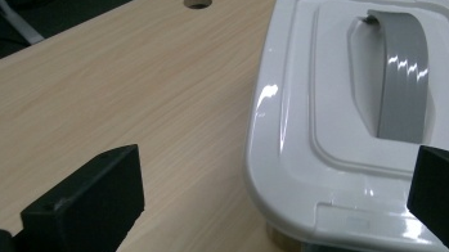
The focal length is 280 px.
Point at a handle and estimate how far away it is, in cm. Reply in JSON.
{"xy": [403, 79], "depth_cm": 16.8}
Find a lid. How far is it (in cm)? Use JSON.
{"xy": [337, 149], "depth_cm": 15.3}
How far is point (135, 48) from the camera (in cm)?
40.5
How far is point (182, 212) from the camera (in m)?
0.264
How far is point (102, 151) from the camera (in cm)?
30.0
